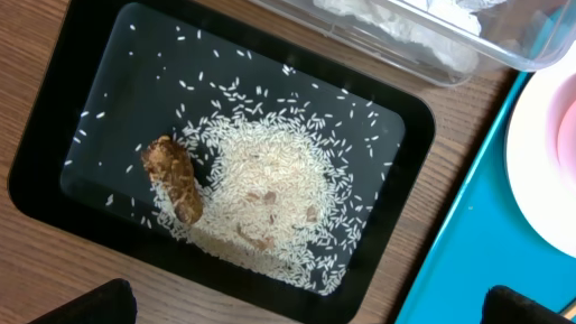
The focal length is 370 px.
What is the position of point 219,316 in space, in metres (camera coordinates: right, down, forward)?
(-0.059, 0.132, 0.312)

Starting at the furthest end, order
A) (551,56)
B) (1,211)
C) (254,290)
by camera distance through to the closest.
(1,211) → (254,290) → (551,56)

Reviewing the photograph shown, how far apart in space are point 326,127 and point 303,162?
1.33 inches

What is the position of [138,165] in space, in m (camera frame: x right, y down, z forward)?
(-0.120, 0.003, 0.301)

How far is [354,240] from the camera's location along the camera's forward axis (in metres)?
0.299

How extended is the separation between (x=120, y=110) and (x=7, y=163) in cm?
10.5

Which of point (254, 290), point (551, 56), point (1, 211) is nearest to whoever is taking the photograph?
point (551, 56)

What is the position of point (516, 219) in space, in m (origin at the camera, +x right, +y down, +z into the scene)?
(0.193, 0.048, 0.294)

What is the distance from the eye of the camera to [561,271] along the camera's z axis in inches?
11.60

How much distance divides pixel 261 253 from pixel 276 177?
0.065m

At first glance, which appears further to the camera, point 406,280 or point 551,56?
point 406,280

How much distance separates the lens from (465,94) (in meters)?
0.291

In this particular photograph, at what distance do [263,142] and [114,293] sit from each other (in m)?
0.211

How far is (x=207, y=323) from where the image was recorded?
312 mm

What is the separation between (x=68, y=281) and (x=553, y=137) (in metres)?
0.416

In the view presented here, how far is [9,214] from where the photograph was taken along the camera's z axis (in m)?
0.312

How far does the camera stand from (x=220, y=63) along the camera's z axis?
292mm

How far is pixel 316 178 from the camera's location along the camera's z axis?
294 millimetres

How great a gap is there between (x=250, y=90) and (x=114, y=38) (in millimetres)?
113

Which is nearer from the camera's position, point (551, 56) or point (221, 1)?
point (551, 56)

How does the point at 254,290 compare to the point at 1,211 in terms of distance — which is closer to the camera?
the point at 254,290

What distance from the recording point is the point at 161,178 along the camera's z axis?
0.909 feet

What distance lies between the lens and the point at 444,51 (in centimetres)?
25.8
